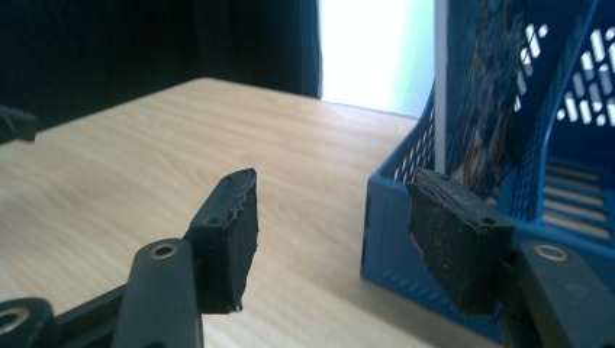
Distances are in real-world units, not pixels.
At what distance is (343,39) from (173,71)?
0.930 metres

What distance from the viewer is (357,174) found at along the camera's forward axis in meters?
0.345

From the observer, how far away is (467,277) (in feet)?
0.234

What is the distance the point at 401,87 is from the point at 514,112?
4.840 feet

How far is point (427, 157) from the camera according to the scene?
283mm

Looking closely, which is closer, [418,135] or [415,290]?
[415,290]

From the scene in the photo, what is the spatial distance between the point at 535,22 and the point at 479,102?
139 mm

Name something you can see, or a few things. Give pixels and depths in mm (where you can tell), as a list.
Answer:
- blue slotted file rack (405, 218)
- dark printed cover (486, 93): 248 mm

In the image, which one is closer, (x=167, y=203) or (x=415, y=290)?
(x=415, y=290)

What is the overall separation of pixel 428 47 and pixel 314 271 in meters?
1.622

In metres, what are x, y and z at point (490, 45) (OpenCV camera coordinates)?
(0.140, -0.097, 0.237)

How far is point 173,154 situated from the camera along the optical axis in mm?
400

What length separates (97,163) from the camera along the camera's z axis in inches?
15.27

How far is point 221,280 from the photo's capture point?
0.234 ft

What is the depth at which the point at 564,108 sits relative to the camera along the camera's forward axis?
0.323 meters

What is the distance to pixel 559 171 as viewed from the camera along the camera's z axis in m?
0.339

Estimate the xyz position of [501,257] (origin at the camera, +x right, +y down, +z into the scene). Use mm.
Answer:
(43, 18, 69)

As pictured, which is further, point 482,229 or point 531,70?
point 531,70
